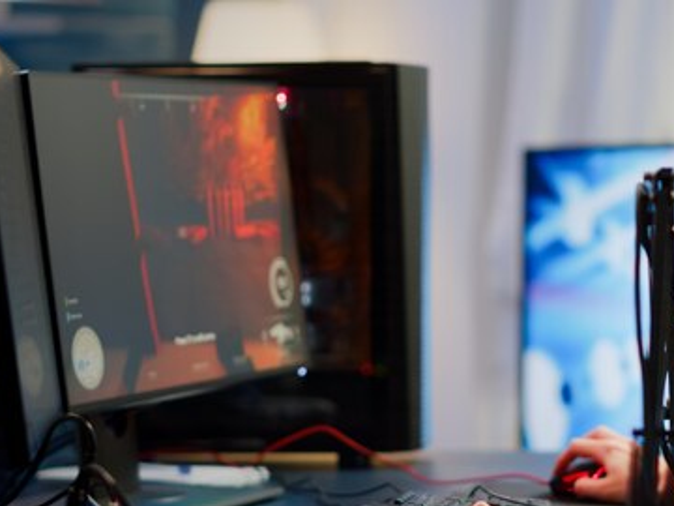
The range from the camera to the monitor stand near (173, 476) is 2.34 m.
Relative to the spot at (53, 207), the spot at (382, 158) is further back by 0.60 m.
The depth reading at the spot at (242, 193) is 2.34 m.
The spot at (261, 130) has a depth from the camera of 2.38 m.
